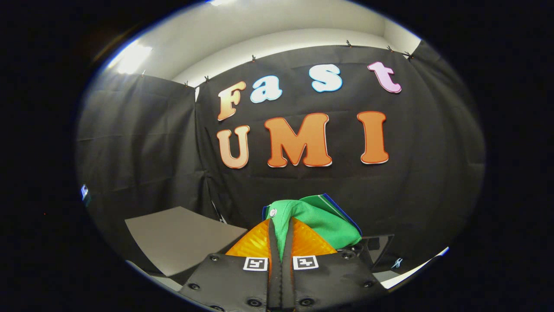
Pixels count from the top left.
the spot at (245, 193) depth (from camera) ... 95.8 centimeters
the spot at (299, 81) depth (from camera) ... 77.0 centimeters
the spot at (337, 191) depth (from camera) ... 71.3 centimeters
